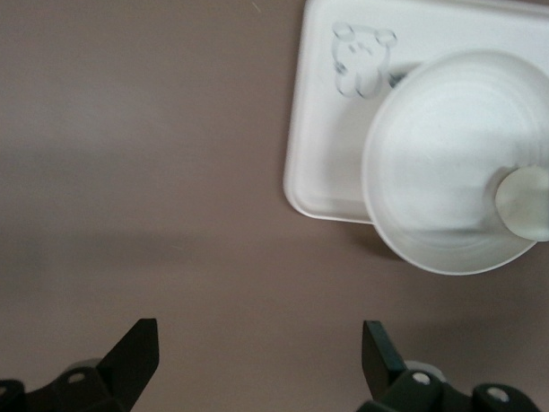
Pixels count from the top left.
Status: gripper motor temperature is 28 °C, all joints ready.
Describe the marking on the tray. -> The white tray has a simple grey line drawing of a bear-like cartoon animal.
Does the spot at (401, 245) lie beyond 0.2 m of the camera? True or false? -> true
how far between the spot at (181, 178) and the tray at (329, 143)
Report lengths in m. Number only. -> 0.147
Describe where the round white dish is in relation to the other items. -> The round white dish is resting partly on the white tray, overhanging its edge.
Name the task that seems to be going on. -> Possibly arranging or picking up dishes
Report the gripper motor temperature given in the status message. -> 28 °C
